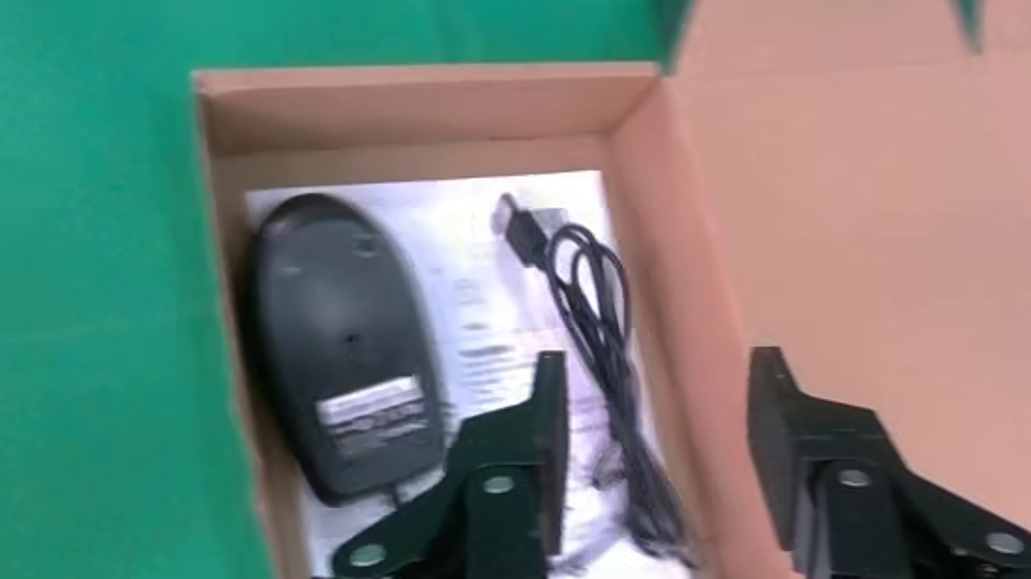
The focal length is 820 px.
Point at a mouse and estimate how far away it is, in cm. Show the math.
Location: (334, 319)
Edge pixels: (295, 198), (384, 490)
Span in the image = √((384 - 295)² + (490 - 198)²) = 305 px
True span ≈ 10.8 cm
Distance = focal length · true span / span in the image = 820 · 10.8 / 305 = 29.0 cm
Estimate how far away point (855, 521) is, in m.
0.114
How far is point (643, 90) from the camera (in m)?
0.330
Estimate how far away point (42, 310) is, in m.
0.272
